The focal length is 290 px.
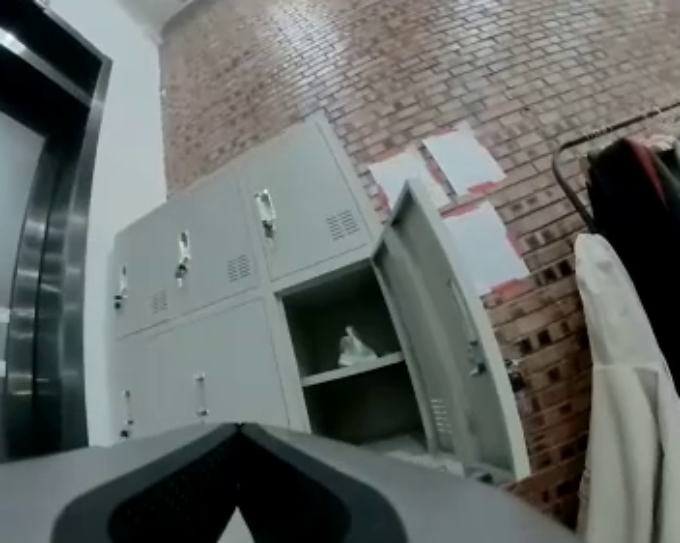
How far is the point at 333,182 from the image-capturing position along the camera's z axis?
0.74 meters

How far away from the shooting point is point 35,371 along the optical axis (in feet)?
1.90

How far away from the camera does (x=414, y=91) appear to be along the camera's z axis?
4.117 feet

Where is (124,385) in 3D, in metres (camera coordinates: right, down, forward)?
(-0.646, 0.365, 0.695)

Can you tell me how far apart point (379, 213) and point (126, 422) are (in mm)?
1133

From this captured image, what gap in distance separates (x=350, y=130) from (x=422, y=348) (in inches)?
41.56

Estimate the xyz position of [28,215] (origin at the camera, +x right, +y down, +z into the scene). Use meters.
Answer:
(-1.192, -0.250, 0.706)

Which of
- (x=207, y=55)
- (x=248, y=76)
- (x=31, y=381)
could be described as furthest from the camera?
(x=207, y=55)

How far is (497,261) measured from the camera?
39.02 inches

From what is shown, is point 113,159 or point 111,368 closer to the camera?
point 111,368

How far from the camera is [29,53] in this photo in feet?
2.13

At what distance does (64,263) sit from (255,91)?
55.54 inches

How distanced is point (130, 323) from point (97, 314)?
0.479ft

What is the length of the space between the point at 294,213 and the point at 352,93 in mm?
941

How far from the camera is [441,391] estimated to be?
1.600 ft

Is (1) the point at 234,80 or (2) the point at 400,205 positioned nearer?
(2) the point at 400,205

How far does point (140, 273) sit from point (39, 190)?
692 millimetres

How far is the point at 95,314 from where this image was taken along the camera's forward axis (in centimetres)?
74.0

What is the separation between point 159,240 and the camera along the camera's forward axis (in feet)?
2.73

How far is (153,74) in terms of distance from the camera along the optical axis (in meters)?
1.90

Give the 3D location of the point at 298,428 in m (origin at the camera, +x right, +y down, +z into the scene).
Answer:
(-0.073, 0.334, 0.578)

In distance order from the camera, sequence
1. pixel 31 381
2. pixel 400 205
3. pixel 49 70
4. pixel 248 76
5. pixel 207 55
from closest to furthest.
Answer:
pixel 400 205 → pixel 31 381 → pixel 49 70 → pixel 248 76 → pixel 207 55

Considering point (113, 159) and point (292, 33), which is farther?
point (292, 33)
